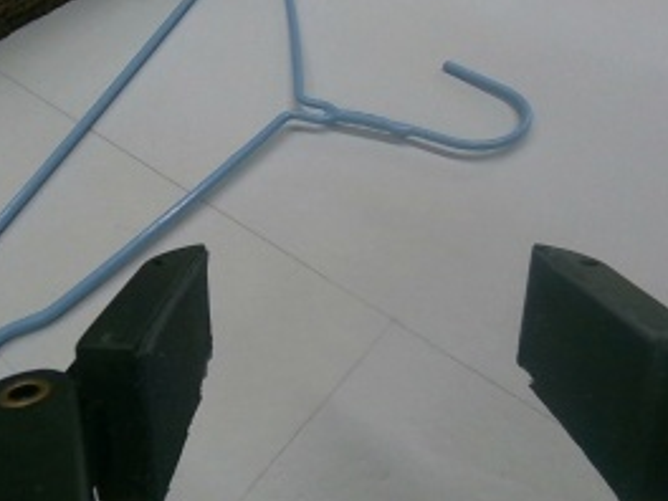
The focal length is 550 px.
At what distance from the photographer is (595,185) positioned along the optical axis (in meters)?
0.213

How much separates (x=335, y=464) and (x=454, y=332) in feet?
0.185

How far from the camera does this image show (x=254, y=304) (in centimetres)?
19.0

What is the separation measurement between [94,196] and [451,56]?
0.584 ft

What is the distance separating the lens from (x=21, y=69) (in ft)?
0.956

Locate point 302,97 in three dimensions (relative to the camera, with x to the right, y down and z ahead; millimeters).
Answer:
(-15, -71, 255)

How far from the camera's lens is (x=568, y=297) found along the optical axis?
3.40 inches

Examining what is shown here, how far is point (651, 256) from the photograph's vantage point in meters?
0.192

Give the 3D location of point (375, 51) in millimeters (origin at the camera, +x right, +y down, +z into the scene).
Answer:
(21, -99, 277)

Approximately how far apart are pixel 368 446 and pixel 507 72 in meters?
0.187

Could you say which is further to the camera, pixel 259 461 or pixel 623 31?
pixel 623 31

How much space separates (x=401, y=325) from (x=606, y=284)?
3.99 inches

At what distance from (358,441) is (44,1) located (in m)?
0.315

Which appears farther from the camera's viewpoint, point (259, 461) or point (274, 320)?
point (274, 320)

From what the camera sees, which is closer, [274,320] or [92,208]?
[274,320]

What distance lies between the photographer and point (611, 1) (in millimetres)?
289

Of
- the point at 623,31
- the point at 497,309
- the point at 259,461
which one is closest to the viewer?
the point at 259,461

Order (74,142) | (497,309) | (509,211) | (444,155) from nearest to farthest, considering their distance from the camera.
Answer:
(497,309) < (509,211) < (444,155) < (74,142)

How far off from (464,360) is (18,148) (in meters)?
0.220

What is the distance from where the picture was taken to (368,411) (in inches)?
6.49

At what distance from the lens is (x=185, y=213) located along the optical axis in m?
0.219

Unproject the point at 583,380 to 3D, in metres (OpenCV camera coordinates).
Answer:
(0.037, 0.019, 0.083)

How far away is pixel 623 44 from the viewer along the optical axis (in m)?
0.266
